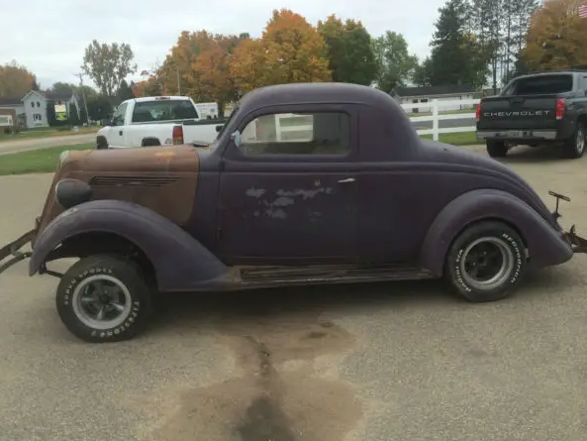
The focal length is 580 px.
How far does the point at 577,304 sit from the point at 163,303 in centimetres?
344

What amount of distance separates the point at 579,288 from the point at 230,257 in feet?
9.86

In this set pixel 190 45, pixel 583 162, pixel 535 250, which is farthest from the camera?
pixel 190 45

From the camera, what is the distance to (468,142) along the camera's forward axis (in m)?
16.9

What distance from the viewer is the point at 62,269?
6.27 meters

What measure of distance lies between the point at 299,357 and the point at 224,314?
1066mm

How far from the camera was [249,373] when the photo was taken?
3755 millimetres

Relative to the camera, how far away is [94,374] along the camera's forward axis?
3.81 metres

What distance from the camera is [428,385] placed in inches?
137

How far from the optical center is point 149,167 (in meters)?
4.50

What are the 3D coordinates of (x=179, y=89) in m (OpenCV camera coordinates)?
(-11.98, -13.75, 61.48)

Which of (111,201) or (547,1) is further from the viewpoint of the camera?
(547,1)

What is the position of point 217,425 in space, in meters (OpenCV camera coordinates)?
(-0.41, 1.10, 3.15)

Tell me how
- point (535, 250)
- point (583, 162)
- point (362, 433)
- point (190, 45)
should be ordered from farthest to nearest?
point (190, 45) → point (583, 162) → point (535, 250) → point (362, 433)

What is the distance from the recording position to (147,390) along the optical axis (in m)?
3.56

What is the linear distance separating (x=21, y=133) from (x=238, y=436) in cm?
8229

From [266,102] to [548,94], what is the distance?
31.8ft

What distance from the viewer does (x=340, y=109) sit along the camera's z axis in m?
4.62

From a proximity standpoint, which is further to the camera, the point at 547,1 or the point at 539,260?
the point at 547,1

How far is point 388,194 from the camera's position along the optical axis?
462cm

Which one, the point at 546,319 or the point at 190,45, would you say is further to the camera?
the point at 190,45

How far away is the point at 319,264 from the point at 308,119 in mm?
1162

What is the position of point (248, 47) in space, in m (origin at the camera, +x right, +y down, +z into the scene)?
(-3.90, -15.19, 51.13)
